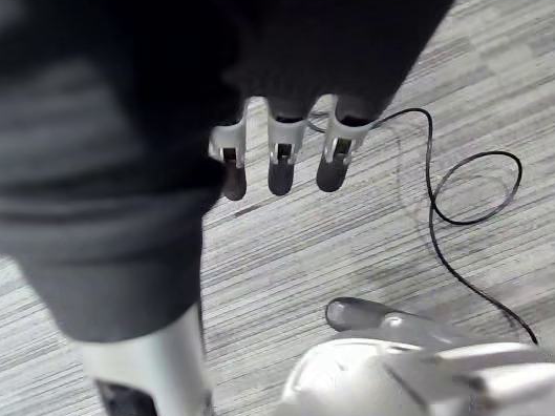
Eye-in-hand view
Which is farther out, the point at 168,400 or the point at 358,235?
The point at 358,235.

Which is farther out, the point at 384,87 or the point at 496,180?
The point at 496,180.

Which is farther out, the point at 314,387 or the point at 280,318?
The point at 280,318.

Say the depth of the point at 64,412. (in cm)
Approximately 57.9 centimeters.

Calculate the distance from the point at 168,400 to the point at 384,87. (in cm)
Approximately 9.7 centimeters.

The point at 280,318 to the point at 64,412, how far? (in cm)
Approximately 47.8 centimeters.

